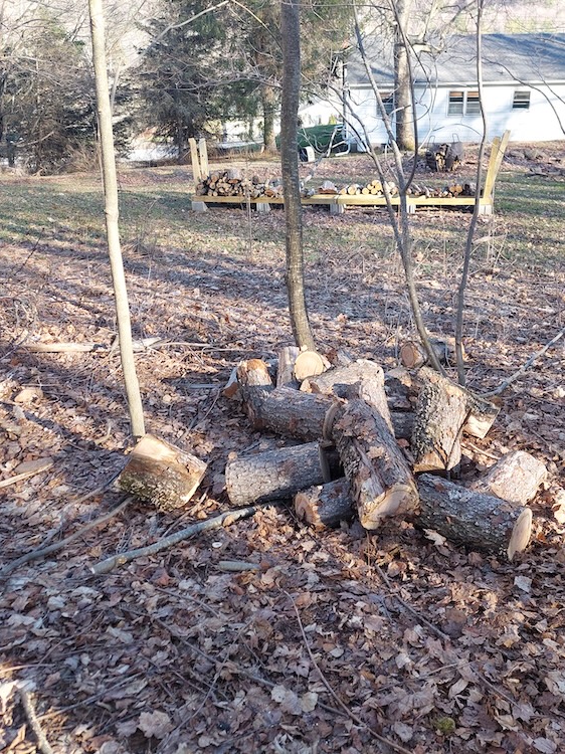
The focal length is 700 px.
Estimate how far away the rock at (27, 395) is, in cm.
388.0
